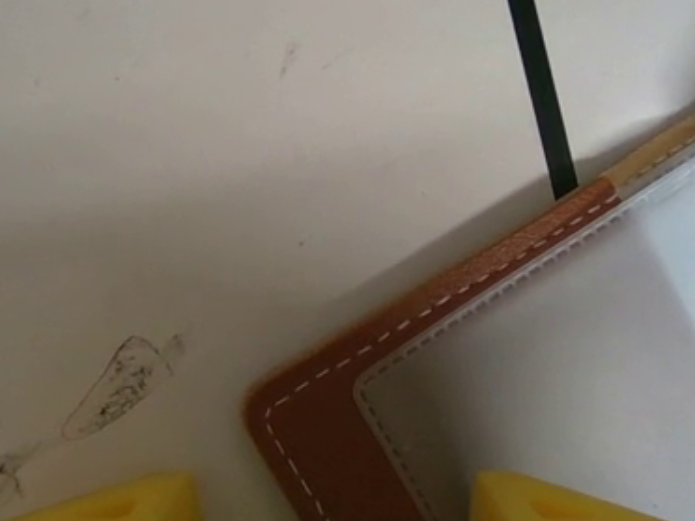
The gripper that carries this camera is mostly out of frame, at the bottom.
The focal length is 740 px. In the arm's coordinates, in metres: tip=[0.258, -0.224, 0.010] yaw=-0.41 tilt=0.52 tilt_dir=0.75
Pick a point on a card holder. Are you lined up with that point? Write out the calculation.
Card holder: pixel (324, 465)
Going straight down, the gripper lands at: (330, 498)
Error right in the image ≈ -0.001 m
Error up in the image ≈ 0.005 m
Image right, in the arm's axes = (cos(yaw), sin(yaw)) = (cos(-0.41), sin(-0.41)) = (0.917, -0.399)
Image up, in the arm's axes = (-sin(yaw), cos(yaw)) = (0.399, 0.917)
Move = error right × image right + error up × image up = -0.001 × (0.917, -0.399) + 0.005 × (0.399, 0.917) = (0.001, 0.005) m
Target = tip + move = (0.258, -0.224) + (0.001, 0.005) = (0.259, -0.219) m
Distance to move = √(0.001² + 0.005²) = 0.005 m
Lined up (within 0.02 m)? 0.005 < 0.02, so yes
